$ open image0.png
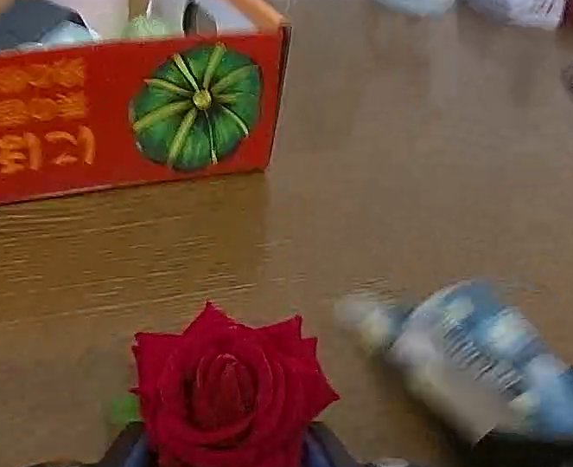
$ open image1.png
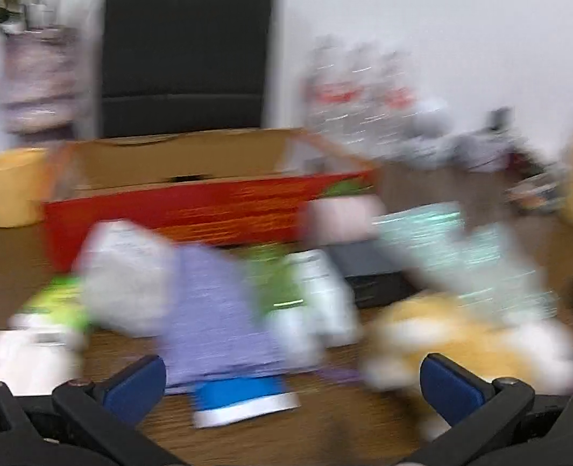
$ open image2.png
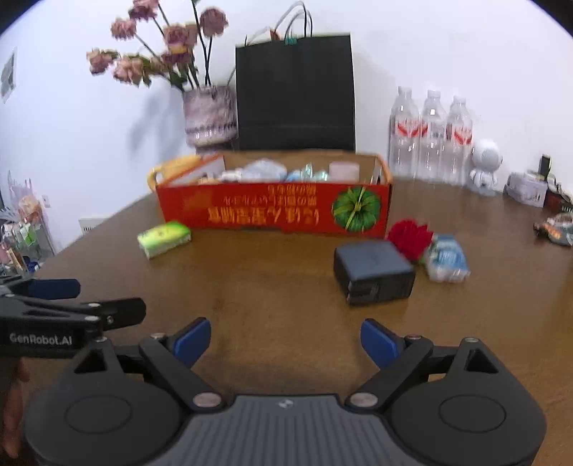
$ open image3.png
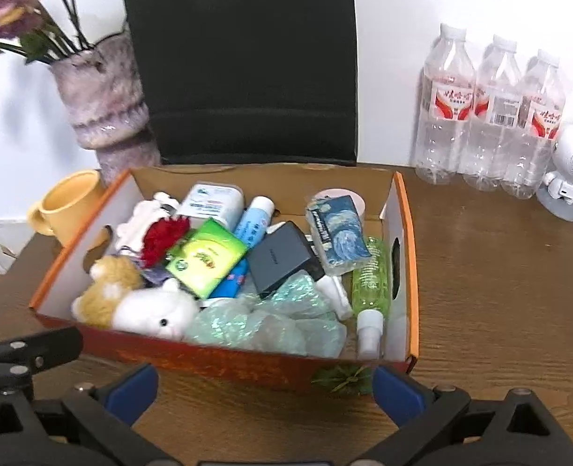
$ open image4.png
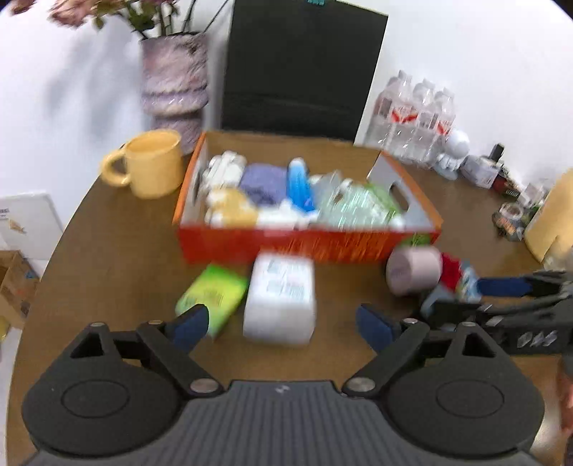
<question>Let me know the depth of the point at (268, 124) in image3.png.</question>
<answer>Somewhere near 37.7 centimeters.</answer>
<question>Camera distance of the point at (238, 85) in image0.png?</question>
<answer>The point at (238, 85) in image0.png sits about 26.4 centimeters away.</answer>
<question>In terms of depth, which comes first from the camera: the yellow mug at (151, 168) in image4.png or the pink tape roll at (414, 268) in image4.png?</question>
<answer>The pink tape roll is closest.</answer>
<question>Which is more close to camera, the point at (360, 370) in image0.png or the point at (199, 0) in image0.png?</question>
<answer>The point at (360, 370) in image0.png is the nearer one.</answer>
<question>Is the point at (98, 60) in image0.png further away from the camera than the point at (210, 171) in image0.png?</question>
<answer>no</answer>
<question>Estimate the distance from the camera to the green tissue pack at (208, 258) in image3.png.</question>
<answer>Depth: 31.0 centimeters.</answer>
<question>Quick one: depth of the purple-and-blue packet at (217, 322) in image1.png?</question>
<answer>The purple-and-blue packet at (217, 322) in image1.png sits about 22.5 centimeters away.</answer>
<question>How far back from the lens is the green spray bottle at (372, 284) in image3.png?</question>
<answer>Approximately 29.1 centimeters.</answer>
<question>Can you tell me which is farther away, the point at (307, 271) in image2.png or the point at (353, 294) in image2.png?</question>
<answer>That's the point at (307, 271) in image2.png.</answer>
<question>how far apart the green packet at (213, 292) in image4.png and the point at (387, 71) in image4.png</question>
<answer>About 55.5 centimeters, straight-line.</answer>
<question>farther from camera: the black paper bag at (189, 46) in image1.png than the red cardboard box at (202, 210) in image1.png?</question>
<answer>yes</answer>
